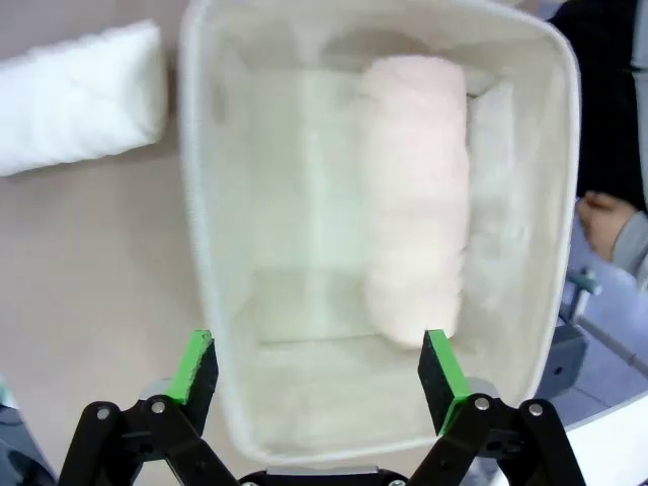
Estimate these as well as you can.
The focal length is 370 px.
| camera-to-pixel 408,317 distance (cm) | 25.3 |
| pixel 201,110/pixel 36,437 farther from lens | pixel 36,437 |
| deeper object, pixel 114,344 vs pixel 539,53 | pixel 114,344 |
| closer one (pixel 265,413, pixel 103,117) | pixel 103,117 |
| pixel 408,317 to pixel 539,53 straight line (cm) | 20.2 |
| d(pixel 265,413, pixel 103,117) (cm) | 22.6 |
